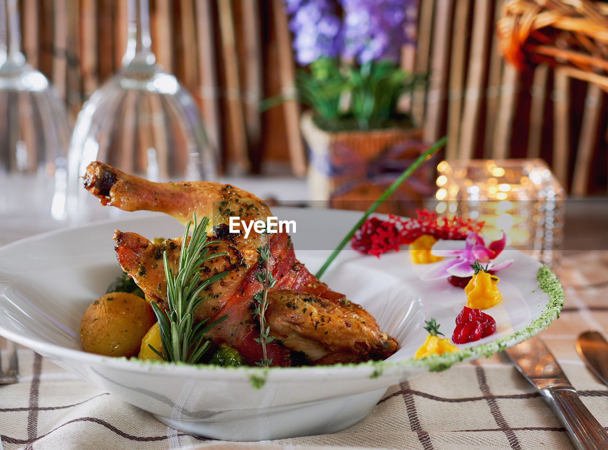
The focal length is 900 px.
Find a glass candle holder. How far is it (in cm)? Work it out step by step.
Position in the image: (507, 202)
Endpoints: (438, 169), (563, 228)
Size in pixels = √((563 − 438)² + (228 − 169)²) = 138 px
Actual size ≈ 9.3 cm
Distance from the camera = focal length × actual size / size in pixels = 900 × 9.3 / 138 = 60.7 cm
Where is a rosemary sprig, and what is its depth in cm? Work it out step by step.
Position in the image: (187, 298)
Endpoints: (177, 360), (195, 215)
Size in pixels = √((195 − 177)² + (360 − 215)²) = 146 px
Actual size ≈ 6.2 cm
Distance from the camera = focal length × actual size / size in pixels = 900 × 6.2 / 146 = 38.2 cm
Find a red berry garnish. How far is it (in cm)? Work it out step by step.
Position in the image: (409, 232)
Endpoints: (351, 239), (482, 222)
Size in pixels = √((482 − 351)² + (239 − 222)²) = 132 px
Actual size ≈ 7.3 cm
Distance from the camera = focal length × actual size / size in pixels = 900 × 7.3 / 132 = 49.8 cm
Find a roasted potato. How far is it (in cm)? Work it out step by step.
Position in the image: (116, 325)
Endpoints: (81, 341), (151, 307)
Size in pixels = √((151 − 81)² + (341 − 307)²) = 78 px
Actual size ≈ 3.6 cm
Distance from the camera = focal length × actual size / size in pixels = 900 × 3.6 / 78 = 41.5 cm
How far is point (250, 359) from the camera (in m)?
0.39
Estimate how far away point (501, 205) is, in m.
0.60
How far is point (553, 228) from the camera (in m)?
0.60
